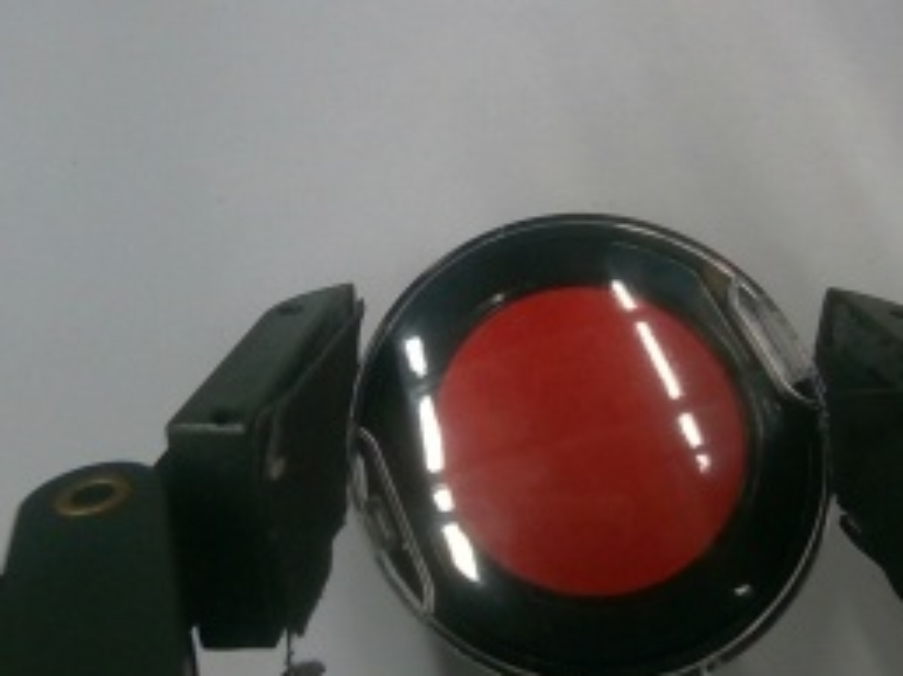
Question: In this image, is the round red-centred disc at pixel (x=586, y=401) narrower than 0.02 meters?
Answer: No

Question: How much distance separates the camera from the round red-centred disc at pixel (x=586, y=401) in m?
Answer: 0.083 meters

